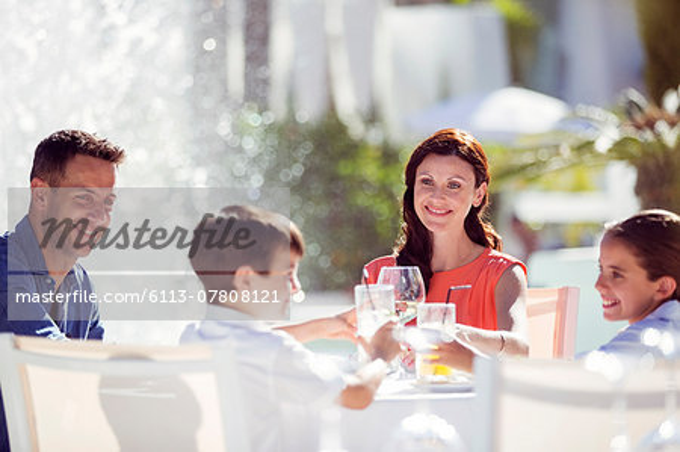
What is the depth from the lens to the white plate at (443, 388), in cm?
458.6
